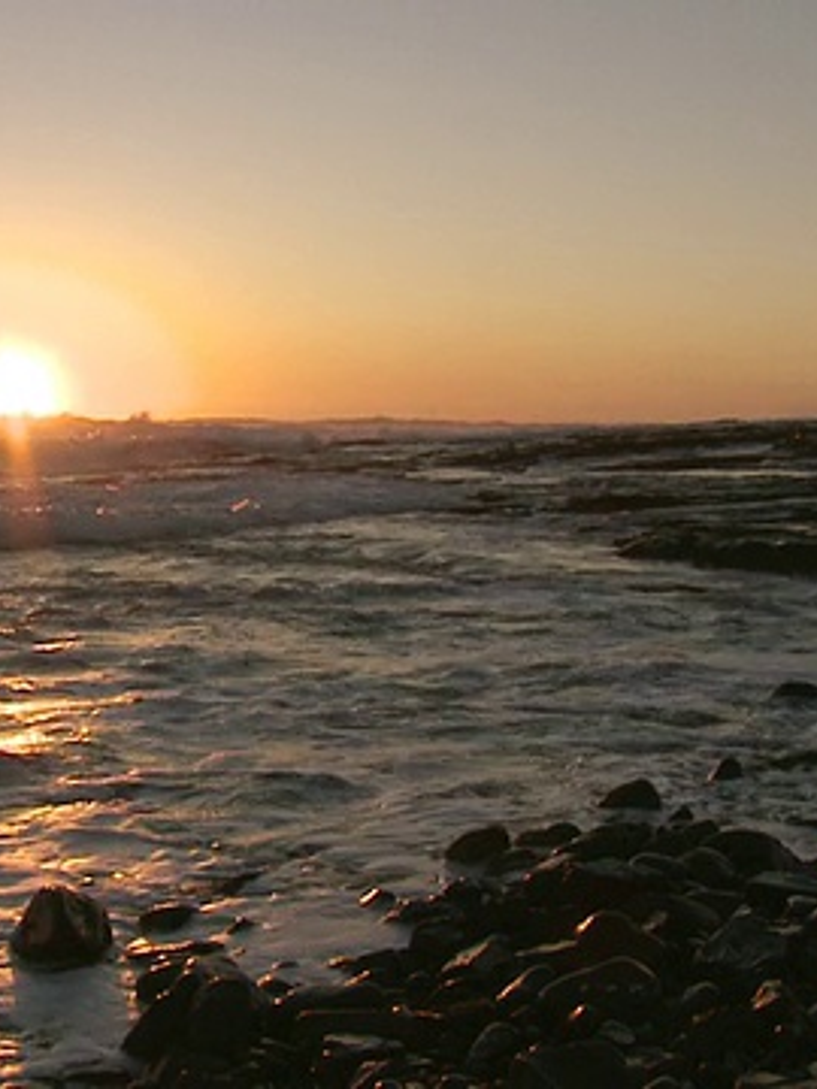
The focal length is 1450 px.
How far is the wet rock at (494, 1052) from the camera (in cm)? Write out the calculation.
Edges: (469, 1072), (516, 1025)
Physical size ≈ 14.6 cm
Size in the image = √((516 - 469)² + (1072 - 1025)²) = 66 px
Depth = focal length × physical size / size in the image = 1450 × 14.6 / 66 = 320.8 cm
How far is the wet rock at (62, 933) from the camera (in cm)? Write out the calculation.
Edges: (10, 938), (114, 938)
Physical size ≈ 28.1 cm
Size in the image = 114 - 10 = 104 px
Depth = focal length × physical size / size in the image = 1450 × 28.1 / 104 = 391.8 cm
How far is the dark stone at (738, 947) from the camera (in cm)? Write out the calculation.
Edges: (702, 950), (787, 949)
Physical size ≈ 21.1 cm
Size in the image = √((787 - 702)² + (950 - 949)²) = 85 px
Depth = focal length × physical size / size in the image = 1450 × 21.1 / 85 = 359.9 cm
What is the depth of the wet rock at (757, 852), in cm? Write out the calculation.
Edges: (707, 841), (807, 869)
Physical size ≈ 31.5 cm
Size in the image = √((807 - 707)² + (869 - 841)²) = 104 px
Depth = focal length × physical size / size in the image = 1450 × 31.5 / 104 = 439.2 cm
